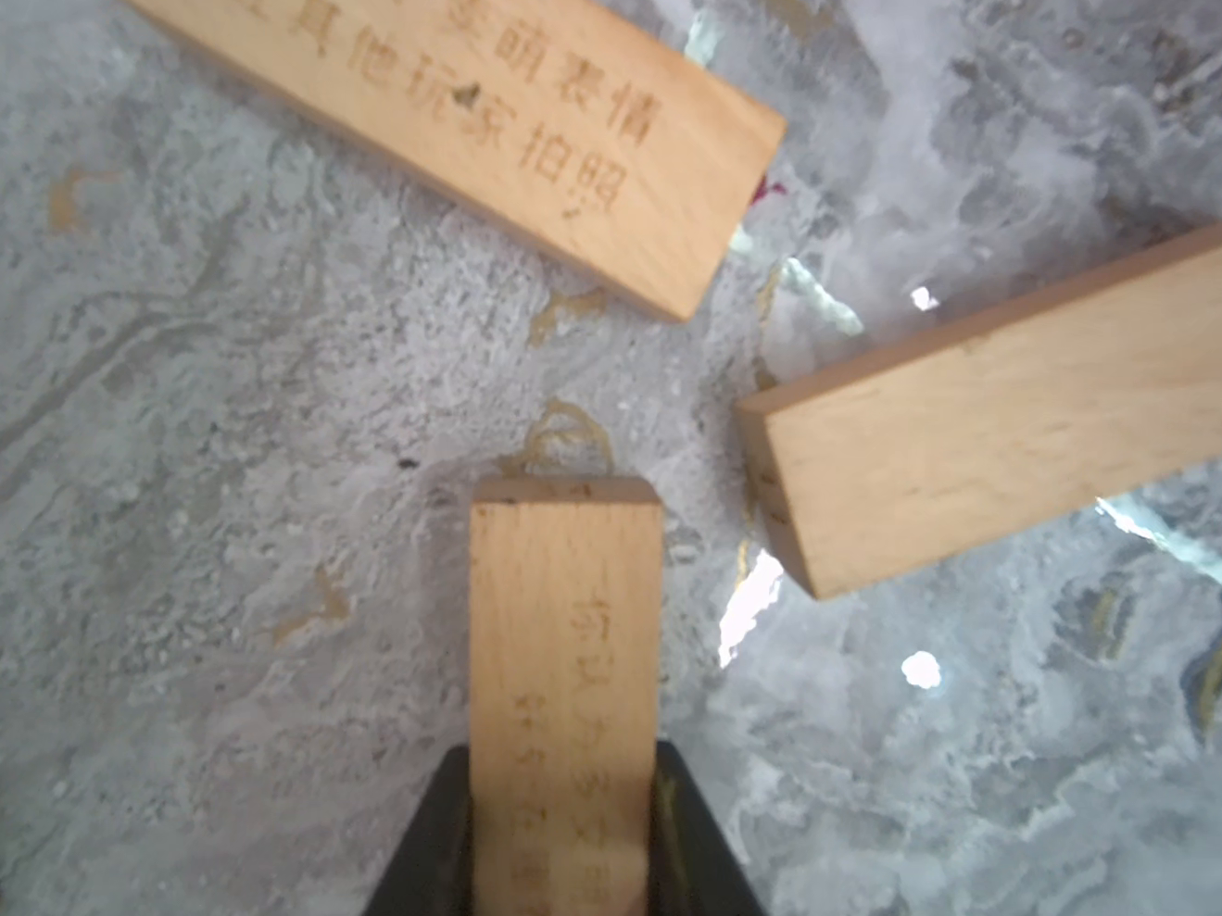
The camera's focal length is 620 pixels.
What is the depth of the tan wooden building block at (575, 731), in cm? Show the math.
Actual size ≈ 2.4 cm
Endpoints: (470, 731), (655, 731)
Size in the image = 655 - 470 = 185 px
Depth = focal length · actual size / size in the image = 620 · 2.4 / 185 = 8.0 cm
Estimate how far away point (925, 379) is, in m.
0.077
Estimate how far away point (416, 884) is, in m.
0.067
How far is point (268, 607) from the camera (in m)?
0.093
